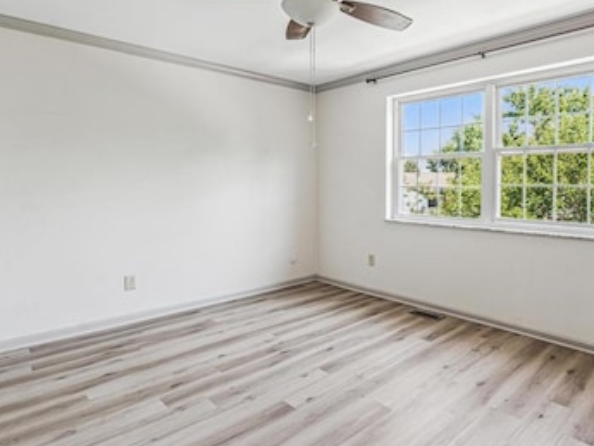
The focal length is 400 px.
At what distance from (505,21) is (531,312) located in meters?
2.28

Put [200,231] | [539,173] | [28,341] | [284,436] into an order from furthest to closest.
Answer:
[200,231]
[28,341]
[539,173]
[284,436]

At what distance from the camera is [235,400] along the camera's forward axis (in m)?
2.54

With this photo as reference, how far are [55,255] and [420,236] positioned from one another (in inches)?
120

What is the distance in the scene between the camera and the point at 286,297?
452cm

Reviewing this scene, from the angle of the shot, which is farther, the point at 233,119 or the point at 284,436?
the point at 233,119

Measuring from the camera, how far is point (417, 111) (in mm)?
3927

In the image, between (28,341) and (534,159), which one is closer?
(534,159)

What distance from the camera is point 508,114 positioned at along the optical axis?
3071 mm

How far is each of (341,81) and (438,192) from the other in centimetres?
177

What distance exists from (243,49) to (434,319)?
2992 mm

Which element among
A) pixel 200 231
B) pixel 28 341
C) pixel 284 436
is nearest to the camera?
pixel 284 436

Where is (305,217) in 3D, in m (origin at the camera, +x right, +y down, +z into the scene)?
(0.17, -0.09, 5.00)

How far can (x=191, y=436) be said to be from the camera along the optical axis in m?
2.25

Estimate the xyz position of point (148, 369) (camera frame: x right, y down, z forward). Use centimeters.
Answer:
(-91, 94, 305)

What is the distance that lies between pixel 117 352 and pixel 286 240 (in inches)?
79.7

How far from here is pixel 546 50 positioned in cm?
264

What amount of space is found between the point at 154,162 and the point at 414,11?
105 inches

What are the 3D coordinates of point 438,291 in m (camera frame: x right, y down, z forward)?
(1.38, 0.65, 3.70)

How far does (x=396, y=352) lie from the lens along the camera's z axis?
2.95m

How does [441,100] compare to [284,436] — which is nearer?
[284,436]

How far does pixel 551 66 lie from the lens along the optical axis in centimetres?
264

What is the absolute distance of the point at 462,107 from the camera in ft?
11.4
